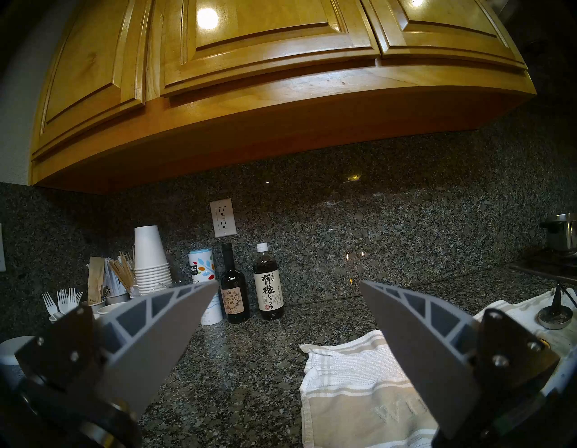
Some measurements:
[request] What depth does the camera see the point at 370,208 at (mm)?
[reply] around 636 mm
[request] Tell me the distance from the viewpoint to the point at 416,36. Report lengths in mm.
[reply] around 336 mm
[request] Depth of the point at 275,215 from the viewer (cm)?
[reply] around 65.6 cm
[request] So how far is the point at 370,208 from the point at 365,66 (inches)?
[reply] around 14.9 in
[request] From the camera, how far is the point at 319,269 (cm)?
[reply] around 64.8 cm
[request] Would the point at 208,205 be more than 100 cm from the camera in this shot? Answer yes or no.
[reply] no
